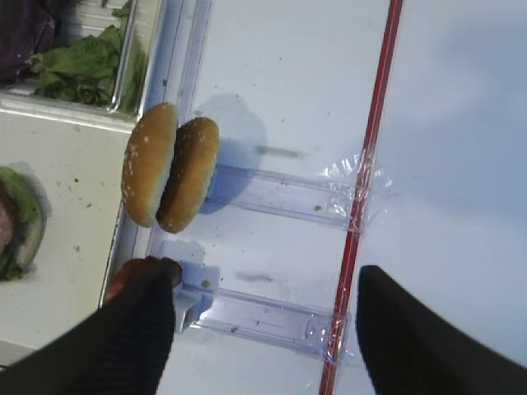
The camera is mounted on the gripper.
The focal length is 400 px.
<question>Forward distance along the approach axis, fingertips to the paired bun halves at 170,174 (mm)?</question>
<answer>156 mm.</answer>
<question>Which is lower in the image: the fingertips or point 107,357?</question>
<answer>Point 107,357.</answer>
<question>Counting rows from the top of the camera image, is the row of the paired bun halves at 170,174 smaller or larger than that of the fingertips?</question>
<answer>Smaller.</answer>
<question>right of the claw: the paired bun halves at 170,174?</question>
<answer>No.</answer>
